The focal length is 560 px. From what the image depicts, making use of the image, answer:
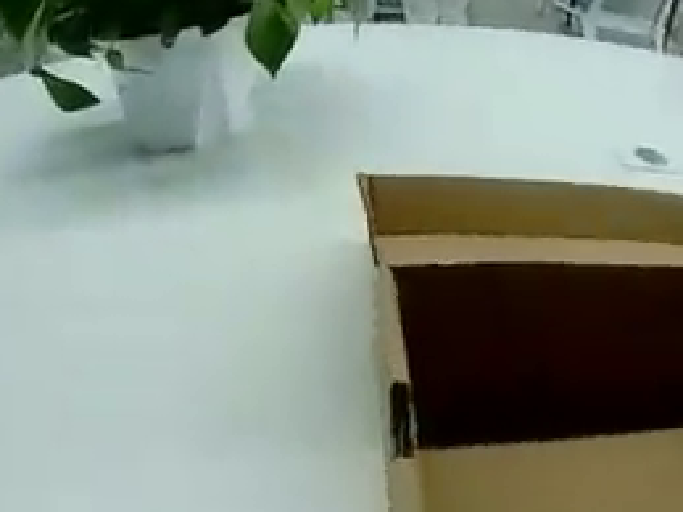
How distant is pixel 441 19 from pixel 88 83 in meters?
2.22

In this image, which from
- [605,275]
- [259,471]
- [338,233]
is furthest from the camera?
[338,233]

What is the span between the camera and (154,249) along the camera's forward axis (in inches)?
15.70

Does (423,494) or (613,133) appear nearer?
(423,494)

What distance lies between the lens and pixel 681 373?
0.24m

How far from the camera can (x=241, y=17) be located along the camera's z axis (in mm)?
478

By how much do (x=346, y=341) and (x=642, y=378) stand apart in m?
0.16

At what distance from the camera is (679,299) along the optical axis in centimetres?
22.1

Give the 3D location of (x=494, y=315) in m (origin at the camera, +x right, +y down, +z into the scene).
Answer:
(0.064, 0.024, 0.225)

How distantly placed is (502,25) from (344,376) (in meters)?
2.91

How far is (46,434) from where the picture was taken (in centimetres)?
26.3

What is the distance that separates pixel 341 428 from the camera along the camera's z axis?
0.26 meters

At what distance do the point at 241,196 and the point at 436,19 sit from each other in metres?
2.50

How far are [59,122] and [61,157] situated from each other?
137 millimetres

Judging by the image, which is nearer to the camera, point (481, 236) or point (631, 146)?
point (481, 236)

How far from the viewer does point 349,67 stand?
0.75 metres

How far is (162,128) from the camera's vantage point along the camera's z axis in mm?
530

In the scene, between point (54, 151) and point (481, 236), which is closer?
point (481, 236)

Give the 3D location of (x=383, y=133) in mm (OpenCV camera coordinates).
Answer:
(40, -123, 548)

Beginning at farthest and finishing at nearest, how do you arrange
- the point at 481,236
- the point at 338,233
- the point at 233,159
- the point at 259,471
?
the point at 233,159 → the point at 338,233 → the point at 481,236 → the point at 259,471

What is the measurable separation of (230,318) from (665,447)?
25.6cm

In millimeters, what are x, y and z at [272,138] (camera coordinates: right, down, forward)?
(-70, -118, 548)

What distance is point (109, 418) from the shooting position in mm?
271
